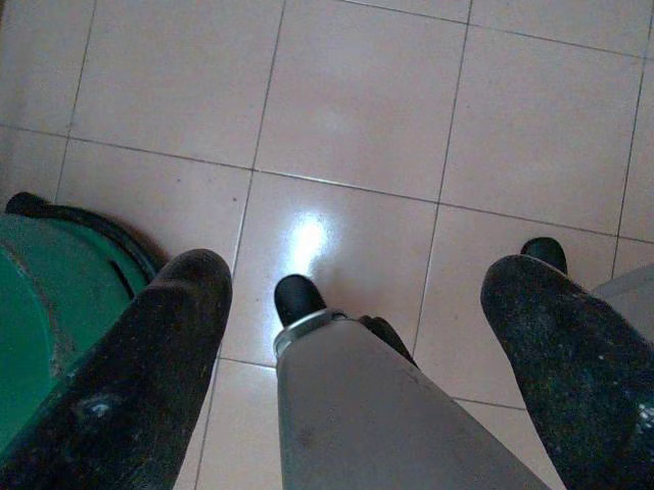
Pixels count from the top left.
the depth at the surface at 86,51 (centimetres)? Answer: Estimated at 60.8 centimetres.
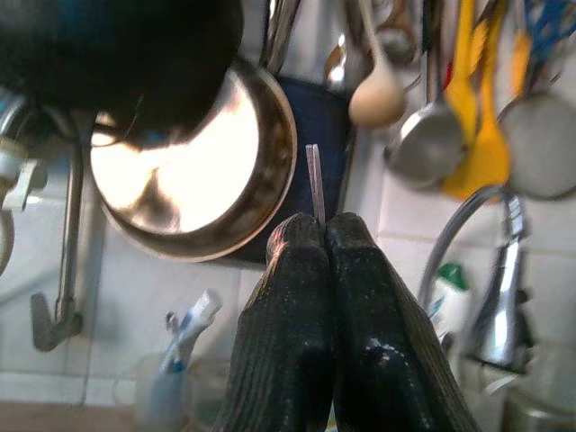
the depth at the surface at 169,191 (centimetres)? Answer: Estimated at 42.3 centimetres.
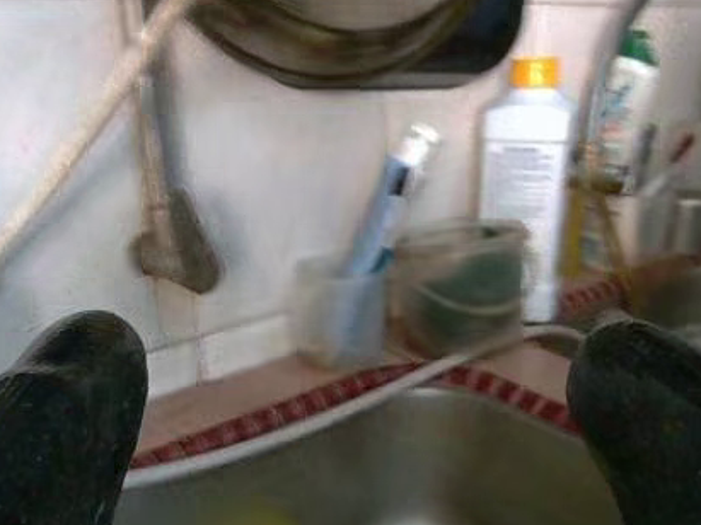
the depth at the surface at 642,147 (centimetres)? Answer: Estimated at 69.0 centimetres.
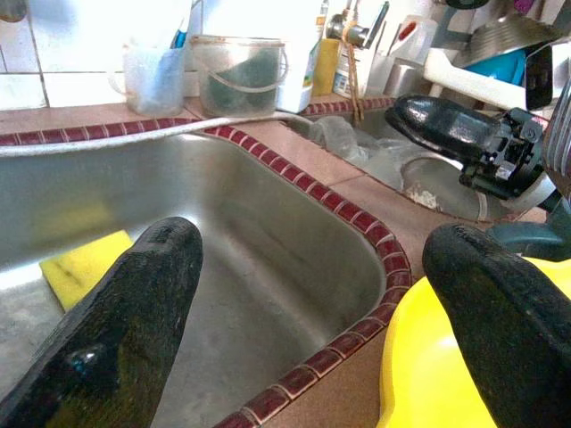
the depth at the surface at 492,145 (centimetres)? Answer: Estimated at 23.6 centimetres.
